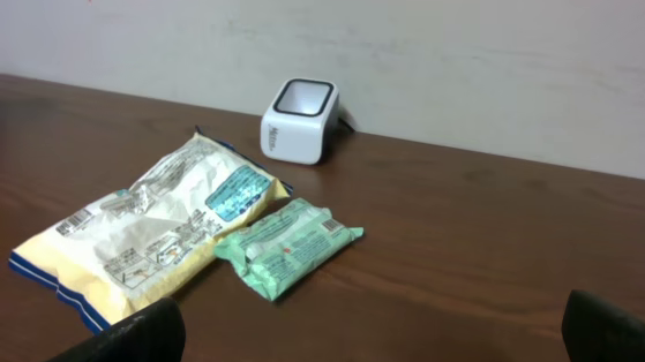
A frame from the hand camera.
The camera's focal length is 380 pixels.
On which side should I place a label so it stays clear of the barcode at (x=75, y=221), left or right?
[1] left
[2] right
2

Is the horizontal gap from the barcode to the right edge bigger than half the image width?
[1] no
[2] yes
2

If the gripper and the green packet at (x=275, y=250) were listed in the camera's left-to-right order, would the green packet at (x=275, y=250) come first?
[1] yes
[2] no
1

